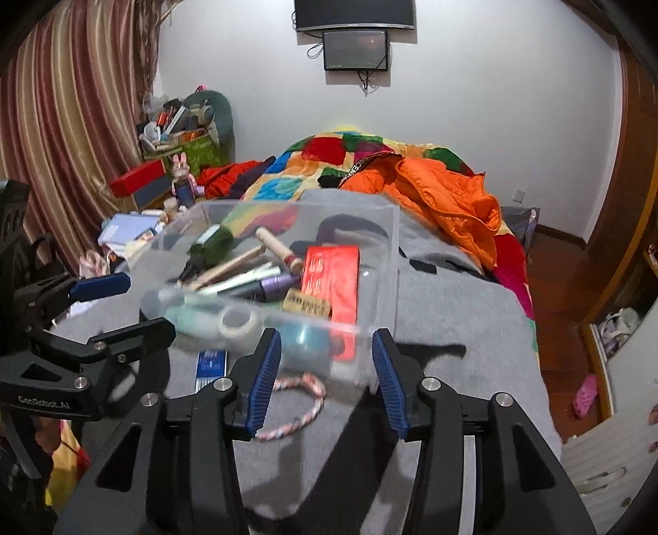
In this image, the depth of the eraser at x=306, y=303 is roughly 217 mm.
The point at x=303, y=217 appears at a camera distance of 282 mm.
Along the camera's viewing axis, the point at x=162, y=292 is 179 mm out.
In terms of distance to the camera, between the point at x=159, y=169 and the point at x=333, y=312 the larger belongs to the point at x=159, y=169.
From where the picture was taken, the point at x=403, y=117 is about 1373 mm away.
Relative to the camera, the point at x=266, y=324 sits at a depth of 156 mm.
As far as I can tell, the point at x=232, y=202 is 296 mm from the camera.
A string stretched from the eraser at x=306, y=303 to the point at x=159, y=169 would measure 1320 mm.
